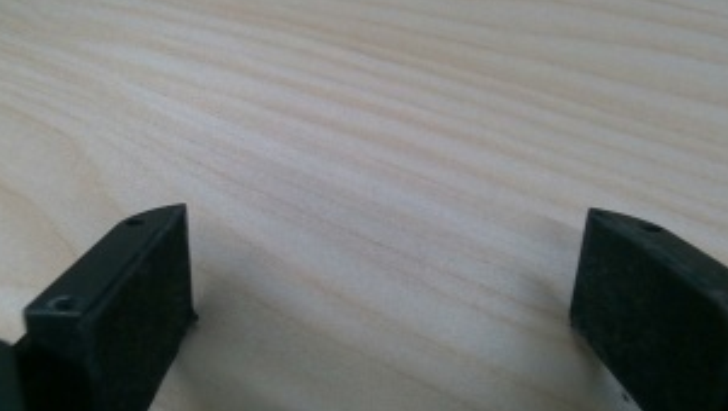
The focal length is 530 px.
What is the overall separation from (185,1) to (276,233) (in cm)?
7.8

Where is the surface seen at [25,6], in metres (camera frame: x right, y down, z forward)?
(-0.095, -0.056, 0.140)

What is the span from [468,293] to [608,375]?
2.9 cm

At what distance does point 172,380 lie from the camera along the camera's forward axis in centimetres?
9.5

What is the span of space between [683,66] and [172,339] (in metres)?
0.139

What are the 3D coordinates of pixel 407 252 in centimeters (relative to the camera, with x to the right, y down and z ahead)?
(0.9, 1.0, 11.0)

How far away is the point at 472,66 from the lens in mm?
137

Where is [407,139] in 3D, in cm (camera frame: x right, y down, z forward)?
(1.0, -1.6, 12.4)

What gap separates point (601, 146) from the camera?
4.97 inches

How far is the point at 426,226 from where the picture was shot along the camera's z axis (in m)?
0.114

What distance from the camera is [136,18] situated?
0.140 metres

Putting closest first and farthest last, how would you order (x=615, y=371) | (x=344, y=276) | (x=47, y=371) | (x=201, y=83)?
(x=47, y=371), (x=615, y=371), (x=344, y=276), (x=201, y=83)

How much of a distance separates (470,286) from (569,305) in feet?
0.064

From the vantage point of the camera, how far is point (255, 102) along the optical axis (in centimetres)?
12.7

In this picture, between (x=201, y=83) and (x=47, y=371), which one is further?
(x=201, y=83)

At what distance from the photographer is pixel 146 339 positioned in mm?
72

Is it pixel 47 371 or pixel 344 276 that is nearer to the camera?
pixel 47 371

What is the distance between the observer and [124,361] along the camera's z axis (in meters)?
0.066

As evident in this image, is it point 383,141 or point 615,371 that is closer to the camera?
point 615,371

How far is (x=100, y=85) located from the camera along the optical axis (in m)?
0.128

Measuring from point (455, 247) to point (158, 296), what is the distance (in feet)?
0.201

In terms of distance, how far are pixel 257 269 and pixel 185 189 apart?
2.6 centimetres

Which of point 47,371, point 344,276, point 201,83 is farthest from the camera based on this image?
point 201,83
